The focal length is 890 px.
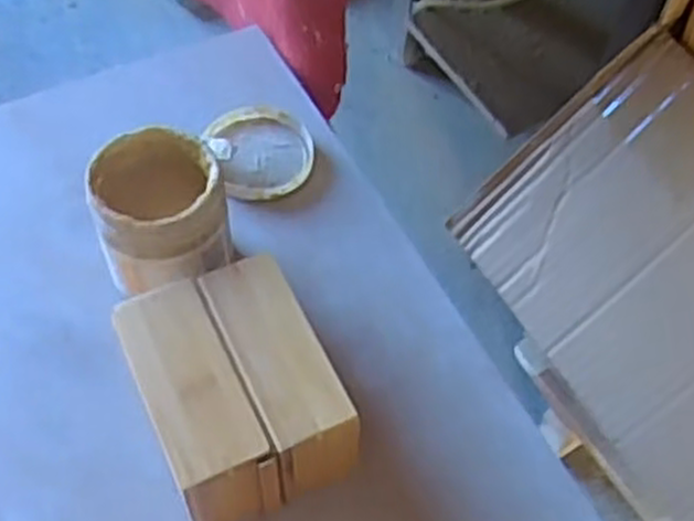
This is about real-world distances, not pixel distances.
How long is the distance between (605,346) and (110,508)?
0.331 metres

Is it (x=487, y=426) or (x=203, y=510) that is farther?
(x=487, y=426)

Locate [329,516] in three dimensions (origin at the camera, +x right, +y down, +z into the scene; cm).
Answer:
(-1.0, 15.3, 53.3)

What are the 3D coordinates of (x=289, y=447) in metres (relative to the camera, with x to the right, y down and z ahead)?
(-0.031, 0.101, 0.481)

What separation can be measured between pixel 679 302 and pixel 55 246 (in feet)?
1.406

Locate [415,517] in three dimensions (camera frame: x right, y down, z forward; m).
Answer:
(0.041, 0.154, 0.532)

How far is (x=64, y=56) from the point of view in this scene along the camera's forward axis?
1324mm

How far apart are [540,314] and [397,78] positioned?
77.5cm

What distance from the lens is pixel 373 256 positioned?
63.7 cm

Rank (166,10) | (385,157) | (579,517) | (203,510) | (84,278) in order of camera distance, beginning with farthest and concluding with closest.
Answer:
(166,10), (385,157), (84,278), (579,517), (203,510)

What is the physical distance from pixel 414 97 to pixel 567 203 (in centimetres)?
70.1

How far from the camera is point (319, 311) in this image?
0.602 m

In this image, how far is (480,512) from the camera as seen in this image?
21.39 inches

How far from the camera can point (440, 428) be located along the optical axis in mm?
578

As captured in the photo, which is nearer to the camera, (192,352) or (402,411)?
(192,352)

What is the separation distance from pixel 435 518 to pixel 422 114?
0.809 m

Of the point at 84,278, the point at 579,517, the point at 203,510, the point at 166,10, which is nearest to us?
the point at 203,510

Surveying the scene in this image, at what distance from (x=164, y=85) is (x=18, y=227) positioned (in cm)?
16.8

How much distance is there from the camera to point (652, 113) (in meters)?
0.586

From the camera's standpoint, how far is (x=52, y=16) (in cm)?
137.8

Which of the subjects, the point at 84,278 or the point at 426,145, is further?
the point at 426,145

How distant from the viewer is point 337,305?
605 millimetres

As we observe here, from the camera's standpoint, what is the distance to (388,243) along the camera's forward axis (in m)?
0.648
